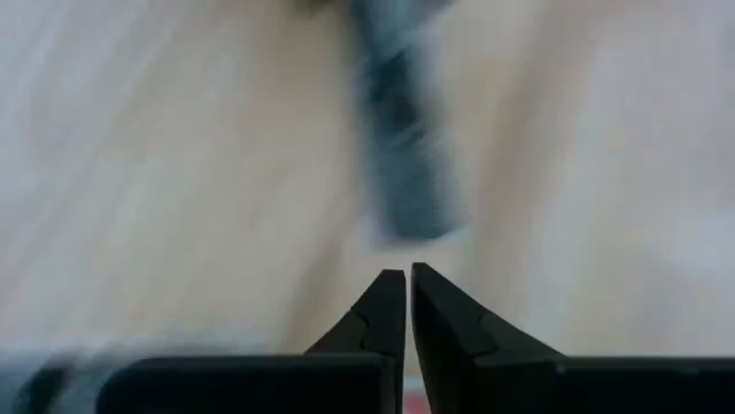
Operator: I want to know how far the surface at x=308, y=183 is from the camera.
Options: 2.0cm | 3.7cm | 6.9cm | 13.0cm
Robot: 13.0cm
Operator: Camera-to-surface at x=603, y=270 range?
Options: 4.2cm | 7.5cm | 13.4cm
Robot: 13.4cm
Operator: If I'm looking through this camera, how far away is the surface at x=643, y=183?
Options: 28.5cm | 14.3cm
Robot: 14.3cm
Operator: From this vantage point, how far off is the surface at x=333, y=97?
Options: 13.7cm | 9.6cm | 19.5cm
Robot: 13.7cm
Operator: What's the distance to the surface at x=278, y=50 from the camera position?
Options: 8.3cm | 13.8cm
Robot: 13.8cm
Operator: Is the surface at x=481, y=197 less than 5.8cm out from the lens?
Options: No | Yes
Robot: No
